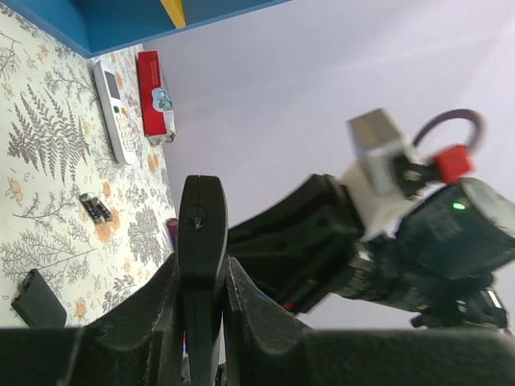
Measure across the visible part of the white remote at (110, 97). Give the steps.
Physical size ≈ 14.5 cm
Edges: (100, 60), (130, 164)
Apparent size = √((130 - 100)² + (164 - 60)²) = 108 px
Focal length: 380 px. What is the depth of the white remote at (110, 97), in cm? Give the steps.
Distance = focal length · physical size / apparent size = 380 · 14.5 / 108 = 51.0 cm
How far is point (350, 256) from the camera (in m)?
0.24
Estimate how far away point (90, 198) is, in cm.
44.0
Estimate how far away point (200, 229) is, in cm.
9.9
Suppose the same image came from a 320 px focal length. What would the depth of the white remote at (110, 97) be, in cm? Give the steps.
Distance = focal length · physical size / apparent size = 320 · 14.5 / 108 = 43.0 cm
